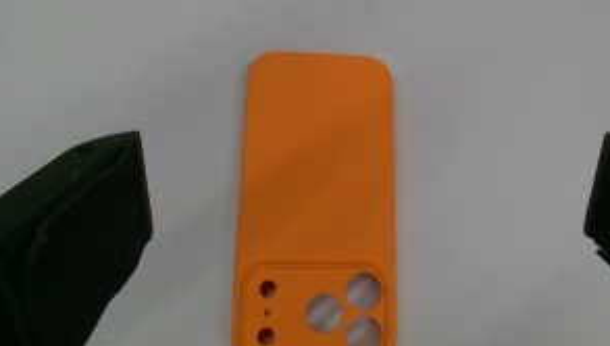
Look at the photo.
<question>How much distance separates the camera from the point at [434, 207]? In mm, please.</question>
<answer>approx. 231 mm</answer>
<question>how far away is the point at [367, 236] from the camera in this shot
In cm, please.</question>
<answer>approx. 21.6 cm</answer>
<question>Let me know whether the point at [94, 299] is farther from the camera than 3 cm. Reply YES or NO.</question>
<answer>YES</answer>
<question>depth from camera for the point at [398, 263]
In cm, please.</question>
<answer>approx. 22.6 cm</answer>
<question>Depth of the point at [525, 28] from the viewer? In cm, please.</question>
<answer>approx. 25.2 cm</answer>
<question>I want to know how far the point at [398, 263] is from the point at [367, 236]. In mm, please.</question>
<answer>approx. 25 mm</answer>
